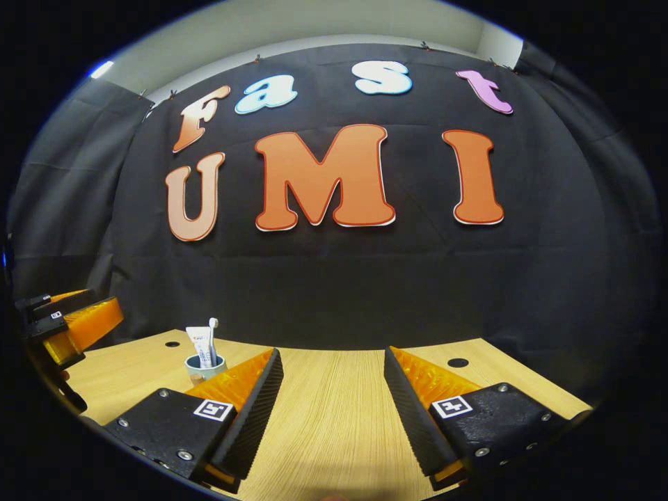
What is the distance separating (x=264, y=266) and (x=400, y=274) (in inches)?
13.00

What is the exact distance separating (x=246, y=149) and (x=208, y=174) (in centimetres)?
13.8

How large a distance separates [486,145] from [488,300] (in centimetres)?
48.1

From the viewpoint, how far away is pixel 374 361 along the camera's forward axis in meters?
0.486

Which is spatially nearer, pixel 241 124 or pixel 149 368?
pixel 149 368

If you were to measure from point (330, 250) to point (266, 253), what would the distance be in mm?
158

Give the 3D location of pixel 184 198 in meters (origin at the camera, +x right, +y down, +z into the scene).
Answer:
(-0.457, -0.196, 0.584)

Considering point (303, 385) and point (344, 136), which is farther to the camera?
point (344, 136)

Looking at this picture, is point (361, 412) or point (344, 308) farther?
point (344, 308)

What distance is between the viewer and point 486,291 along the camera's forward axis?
497 millimetres

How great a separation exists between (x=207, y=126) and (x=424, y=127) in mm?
646

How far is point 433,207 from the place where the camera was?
0.502 meters

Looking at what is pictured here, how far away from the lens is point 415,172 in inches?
19.59

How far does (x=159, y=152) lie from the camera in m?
0.593

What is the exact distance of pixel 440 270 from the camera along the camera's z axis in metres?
0.507

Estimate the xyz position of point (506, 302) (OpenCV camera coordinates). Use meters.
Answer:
(0.488, 0.147, 0.493)

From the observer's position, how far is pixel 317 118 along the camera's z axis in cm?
51.3

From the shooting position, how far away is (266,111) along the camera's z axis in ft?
1.740

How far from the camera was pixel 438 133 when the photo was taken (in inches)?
19.02

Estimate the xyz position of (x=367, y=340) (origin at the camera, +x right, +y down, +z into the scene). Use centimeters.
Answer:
(8.8, 25.6, 53.6)

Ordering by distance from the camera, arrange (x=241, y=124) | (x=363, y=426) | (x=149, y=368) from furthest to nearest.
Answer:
1. (x=241, y=124)
2. (x=149, y=368)
3. (x=363, y=426)

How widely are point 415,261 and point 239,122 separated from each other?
2.169 ft

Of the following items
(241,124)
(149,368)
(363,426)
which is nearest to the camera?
(363,426)
